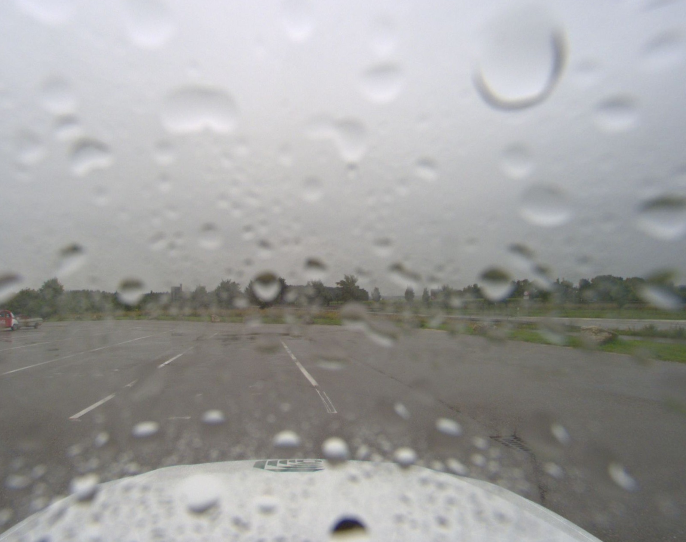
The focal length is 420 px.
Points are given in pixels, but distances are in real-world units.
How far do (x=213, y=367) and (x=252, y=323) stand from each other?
24.3m

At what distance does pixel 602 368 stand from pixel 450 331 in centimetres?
1109

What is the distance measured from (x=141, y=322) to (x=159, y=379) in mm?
33968

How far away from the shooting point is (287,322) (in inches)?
1291

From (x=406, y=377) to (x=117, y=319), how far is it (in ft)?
161

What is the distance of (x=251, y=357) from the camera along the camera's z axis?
12007mm

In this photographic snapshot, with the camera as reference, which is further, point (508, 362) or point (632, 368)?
point (508, 362)

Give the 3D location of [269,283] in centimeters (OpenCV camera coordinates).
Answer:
(-1319, 218, 7111)

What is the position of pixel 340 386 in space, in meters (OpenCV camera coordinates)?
(-0.08, 2.10, 7.63)

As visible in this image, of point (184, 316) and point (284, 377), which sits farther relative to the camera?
point (184, 316)

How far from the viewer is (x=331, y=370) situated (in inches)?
382

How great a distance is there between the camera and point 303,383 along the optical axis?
25.7ft

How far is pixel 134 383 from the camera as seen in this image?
25.5 feet

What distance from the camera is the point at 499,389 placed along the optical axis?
7.39 m

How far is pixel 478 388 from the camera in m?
7.48

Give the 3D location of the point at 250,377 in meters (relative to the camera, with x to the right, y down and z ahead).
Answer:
(-2.01, 2.22, 8.54)

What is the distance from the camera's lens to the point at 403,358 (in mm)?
11316

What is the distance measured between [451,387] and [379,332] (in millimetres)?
14411

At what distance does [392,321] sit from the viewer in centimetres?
2913

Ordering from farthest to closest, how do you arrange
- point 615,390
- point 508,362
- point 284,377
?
point 508,362 > point 284,377 > point 615,390

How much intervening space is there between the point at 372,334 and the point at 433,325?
5844mm

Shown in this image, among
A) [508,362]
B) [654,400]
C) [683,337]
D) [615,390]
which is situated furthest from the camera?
[683,337]

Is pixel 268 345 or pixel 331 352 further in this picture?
pixel 268 345
